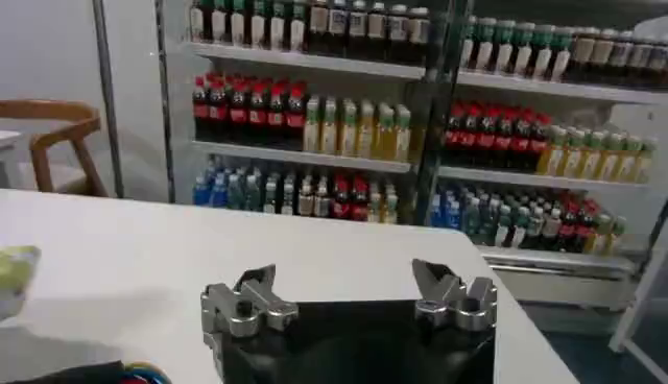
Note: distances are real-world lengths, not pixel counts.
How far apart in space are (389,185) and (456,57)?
59.1 cm

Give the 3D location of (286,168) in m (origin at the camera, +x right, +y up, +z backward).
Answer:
(-0.237, 0.138, -1.598)

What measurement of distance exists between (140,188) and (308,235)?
1836 millimetres

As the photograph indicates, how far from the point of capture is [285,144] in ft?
4.527

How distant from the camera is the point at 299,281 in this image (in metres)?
0.486

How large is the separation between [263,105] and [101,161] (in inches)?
50.95

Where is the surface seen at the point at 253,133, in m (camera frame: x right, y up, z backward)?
(-0.338, 0.261, -1.378)

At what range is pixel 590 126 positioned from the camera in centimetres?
151.5

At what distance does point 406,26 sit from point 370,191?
25.10 inches

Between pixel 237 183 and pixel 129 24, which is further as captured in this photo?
pixel 129 24

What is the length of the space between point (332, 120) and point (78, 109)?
1.250 metres

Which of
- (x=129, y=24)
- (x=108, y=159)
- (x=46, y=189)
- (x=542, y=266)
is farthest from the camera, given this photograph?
(x=108, y=159)

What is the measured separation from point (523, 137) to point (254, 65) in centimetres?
118.6

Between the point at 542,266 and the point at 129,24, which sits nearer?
the point at 542,266

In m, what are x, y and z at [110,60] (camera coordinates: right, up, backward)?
(-1.197, 0.726, -1.795)

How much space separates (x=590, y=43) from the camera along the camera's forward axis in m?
1.249

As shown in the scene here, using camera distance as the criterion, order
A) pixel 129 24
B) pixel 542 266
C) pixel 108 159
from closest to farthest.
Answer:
1. pixel 542 266
2. pixel 129 24
3. pixel 108 159

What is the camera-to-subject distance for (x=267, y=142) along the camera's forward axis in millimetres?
1371

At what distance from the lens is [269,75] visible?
5.160 feet

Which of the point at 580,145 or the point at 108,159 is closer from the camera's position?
the point at 580,145

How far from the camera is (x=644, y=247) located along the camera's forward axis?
60.81 inches

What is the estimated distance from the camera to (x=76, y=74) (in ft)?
6.001

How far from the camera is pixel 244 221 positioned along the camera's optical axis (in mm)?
629
